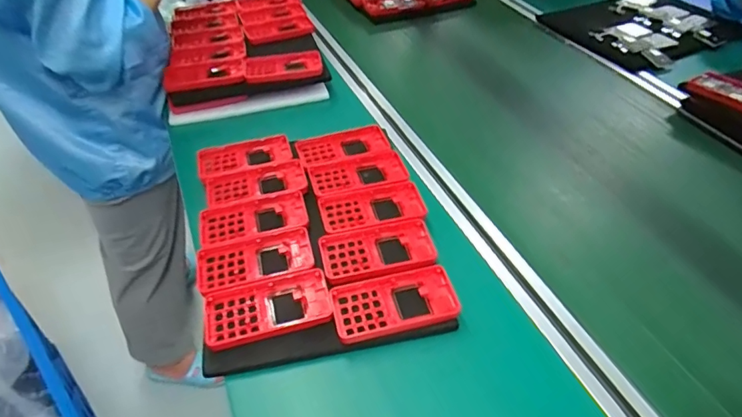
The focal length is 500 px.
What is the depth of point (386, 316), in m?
0.491
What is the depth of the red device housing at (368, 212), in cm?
59.4
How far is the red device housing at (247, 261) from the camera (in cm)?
53.7
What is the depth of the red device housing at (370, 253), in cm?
54.7
